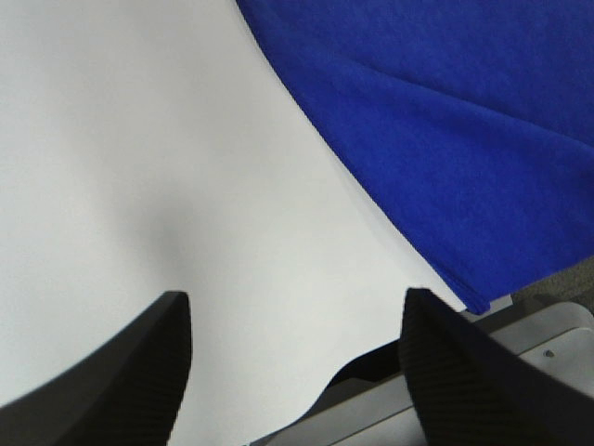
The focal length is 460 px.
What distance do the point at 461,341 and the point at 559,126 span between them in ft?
1.010

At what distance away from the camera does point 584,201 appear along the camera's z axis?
342 mm

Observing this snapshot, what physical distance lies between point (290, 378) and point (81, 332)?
0.136 m

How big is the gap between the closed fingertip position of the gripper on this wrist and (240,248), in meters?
0.178

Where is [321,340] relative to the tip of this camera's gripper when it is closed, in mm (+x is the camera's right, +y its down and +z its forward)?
(18, 62, 193)

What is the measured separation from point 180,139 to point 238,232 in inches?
2.69

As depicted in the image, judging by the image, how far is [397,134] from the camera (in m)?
0.310

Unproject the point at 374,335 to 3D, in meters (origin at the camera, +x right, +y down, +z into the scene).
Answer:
(0.055, 0.093, 0.322)

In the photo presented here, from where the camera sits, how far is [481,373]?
0.260ft

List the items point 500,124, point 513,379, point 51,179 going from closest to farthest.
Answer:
point 513,379, point 51,179, point 500,124

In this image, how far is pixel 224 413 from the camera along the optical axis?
301 millimetres

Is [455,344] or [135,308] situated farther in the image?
[135,308]

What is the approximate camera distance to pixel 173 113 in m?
0.278

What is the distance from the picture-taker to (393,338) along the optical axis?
12.81 inches

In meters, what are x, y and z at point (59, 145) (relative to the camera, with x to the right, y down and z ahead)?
(-0.135, -0.033, 0.265)

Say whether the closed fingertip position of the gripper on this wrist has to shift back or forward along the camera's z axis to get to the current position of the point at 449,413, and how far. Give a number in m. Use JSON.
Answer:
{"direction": "back", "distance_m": 0.029}

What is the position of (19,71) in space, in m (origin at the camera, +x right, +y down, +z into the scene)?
(-0.153, -0.073, 0.257)

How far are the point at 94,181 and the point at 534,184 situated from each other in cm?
29.7

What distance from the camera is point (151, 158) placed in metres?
0.277

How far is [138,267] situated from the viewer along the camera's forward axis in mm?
282

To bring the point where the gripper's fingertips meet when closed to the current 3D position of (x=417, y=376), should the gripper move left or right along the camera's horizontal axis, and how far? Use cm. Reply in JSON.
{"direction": "right", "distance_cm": 2.9}

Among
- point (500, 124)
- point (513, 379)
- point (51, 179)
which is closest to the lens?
point (513, 379)

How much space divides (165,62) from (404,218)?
184mm

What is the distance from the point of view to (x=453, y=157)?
1.050 ft

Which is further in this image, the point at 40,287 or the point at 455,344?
the point at 40,287

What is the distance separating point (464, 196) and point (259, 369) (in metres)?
0.184

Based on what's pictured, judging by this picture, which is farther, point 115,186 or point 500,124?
point 500,124
